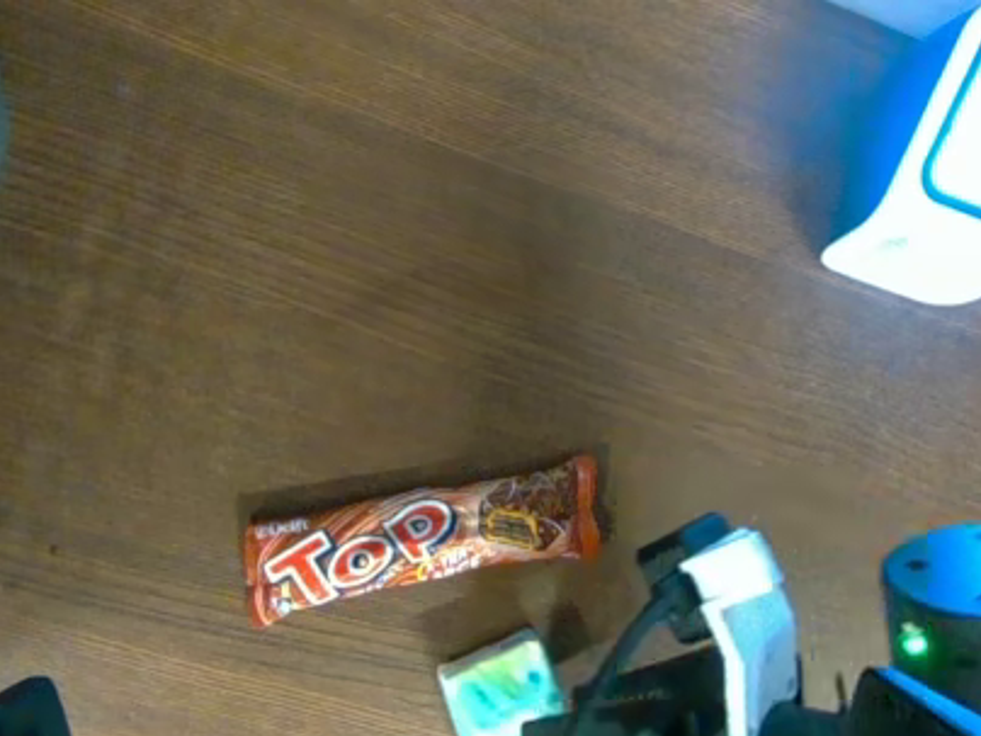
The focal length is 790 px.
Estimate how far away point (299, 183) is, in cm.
39.0
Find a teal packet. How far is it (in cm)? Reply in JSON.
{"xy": [496, 681], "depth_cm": 38.9}
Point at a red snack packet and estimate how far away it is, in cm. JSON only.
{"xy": [394, 542], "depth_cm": 38.2}
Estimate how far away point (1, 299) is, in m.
0.37
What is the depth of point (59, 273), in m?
0.37
